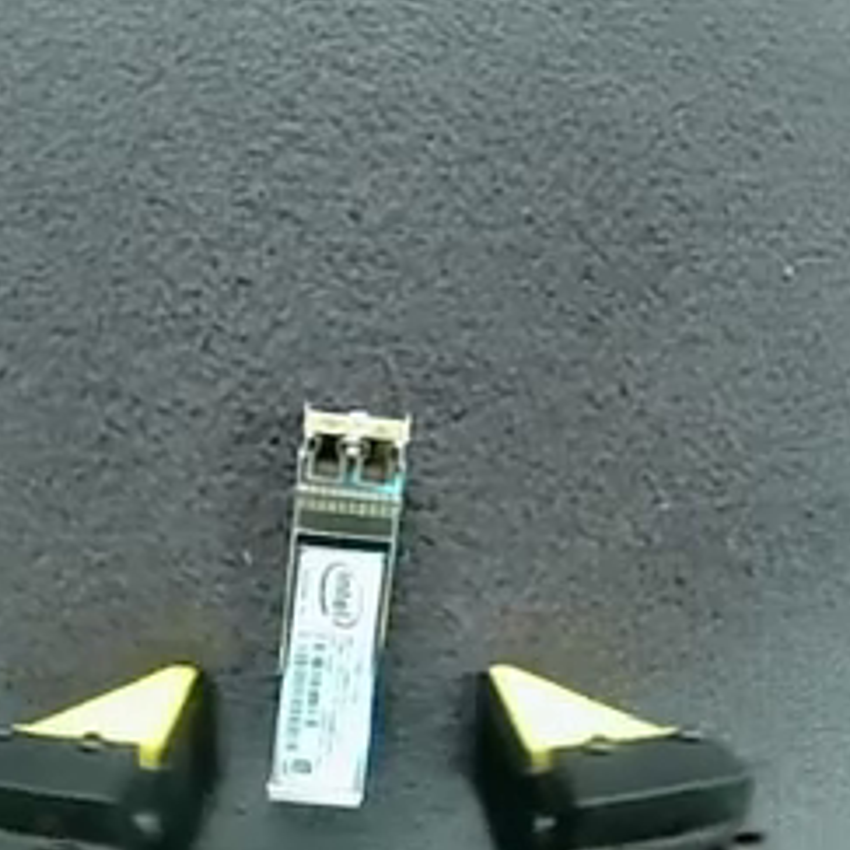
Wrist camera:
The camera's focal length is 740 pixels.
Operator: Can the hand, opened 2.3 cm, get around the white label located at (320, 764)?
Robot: yes
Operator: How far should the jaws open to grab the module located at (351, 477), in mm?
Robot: About 13 mm.
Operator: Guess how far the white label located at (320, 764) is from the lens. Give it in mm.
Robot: 95 mm from the camera.
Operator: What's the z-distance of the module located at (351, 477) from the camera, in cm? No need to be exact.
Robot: I'd estimate 10 cm.
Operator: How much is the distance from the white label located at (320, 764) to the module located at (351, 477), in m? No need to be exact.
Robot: 0.04 m or so.
